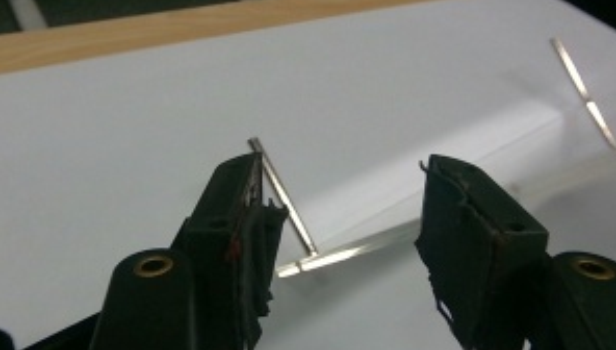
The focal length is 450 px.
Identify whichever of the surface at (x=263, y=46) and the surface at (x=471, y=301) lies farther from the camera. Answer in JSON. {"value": "surface at (x=263, y=46)"}
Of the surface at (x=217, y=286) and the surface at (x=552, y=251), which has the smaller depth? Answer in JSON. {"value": "surface at (x=217, y=286)"}
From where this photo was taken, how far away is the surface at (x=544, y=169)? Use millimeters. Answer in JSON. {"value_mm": 330}
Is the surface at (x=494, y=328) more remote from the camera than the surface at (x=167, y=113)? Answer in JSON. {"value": false}
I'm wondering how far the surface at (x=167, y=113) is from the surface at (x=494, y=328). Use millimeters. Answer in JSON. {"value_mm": 262}
